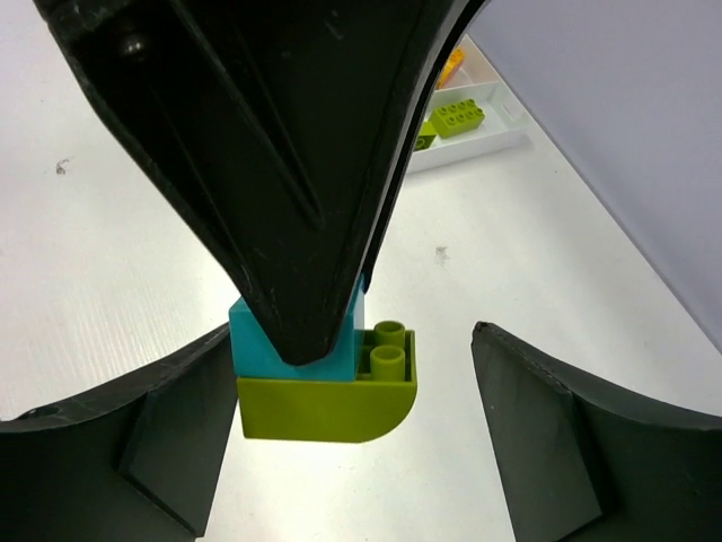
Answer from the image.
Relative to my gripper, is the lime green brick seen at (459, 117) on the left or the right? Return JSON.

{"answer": "right"}

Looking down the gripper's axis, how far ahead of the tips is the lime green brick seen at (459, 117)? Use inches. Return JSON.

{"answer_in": 15.7}

